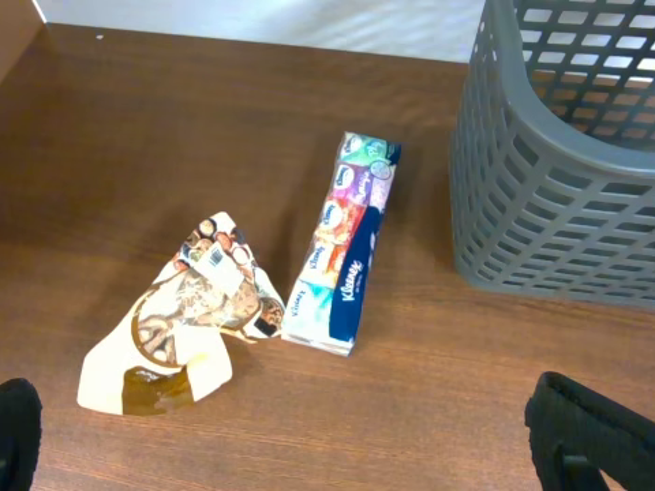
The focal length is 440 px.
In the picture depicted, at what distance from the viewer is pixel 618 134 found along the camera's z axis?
58.8 cm

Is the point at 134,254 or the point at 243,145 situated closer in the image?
the point at 134,254

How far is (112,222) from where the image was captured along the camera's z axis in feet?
1.77

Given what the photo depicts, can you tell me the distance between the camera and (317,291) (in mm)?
446

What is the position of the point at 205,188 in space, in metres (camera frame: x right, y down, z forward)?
(-0.159, -0.074, 0.570)

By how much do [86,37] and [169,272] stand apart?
521 millimetres

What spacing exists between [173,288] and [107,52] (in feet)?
1.59

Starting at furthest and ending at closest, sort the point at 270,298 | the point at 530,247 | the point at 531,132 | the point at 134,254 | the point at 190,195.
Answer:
1. the point at 190,195
2. the point at 134,254
3. the point at 270,298
4. the point at 530,247
5. the point at 531,132

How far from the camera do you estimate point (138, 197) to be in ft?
1.83

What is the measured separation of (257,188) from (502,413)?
381 mm

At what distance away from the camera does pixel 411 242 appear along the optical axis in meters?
0.55

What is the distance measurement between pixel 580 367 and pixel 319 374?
0.909 ft

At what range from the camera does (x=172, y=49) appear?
0.70 meters

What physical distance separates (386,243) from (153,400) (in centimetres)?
31.0

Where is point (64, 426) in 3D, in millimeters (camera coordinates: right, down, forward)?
(-262, 180, 424)

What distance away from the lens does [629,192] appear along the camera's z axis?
30.1 centimetres

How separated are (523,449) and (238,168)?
458 millimetres

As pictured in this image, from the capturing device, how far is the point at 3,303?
1.579 ft

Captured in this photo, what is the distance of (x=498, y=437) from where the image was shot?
0.44m

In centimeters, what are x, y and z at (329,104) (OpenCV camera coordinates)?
(0.2, -20.8, 65.3)

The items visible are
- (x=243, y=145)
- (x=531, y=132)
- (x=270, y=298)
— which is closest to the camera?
(x=531, y=132)

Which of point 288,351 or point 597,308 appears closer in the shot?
point 288,351

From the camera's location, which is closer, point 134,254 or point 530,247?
point 530,247
